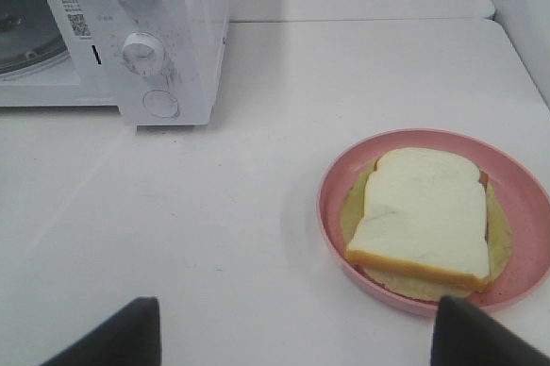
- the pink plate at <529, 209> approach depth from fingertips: 0.31 m.
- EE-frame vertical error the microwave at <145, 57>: Up by 0.05 m.
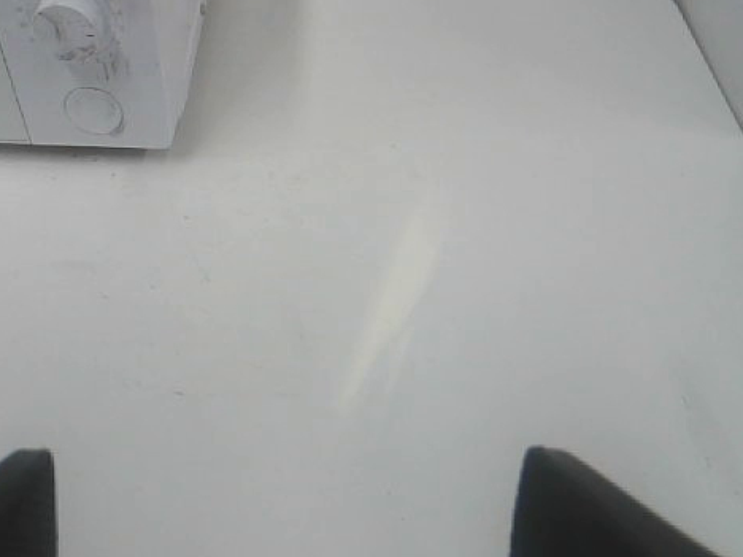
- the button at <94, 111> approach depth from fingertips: 0.41 m.
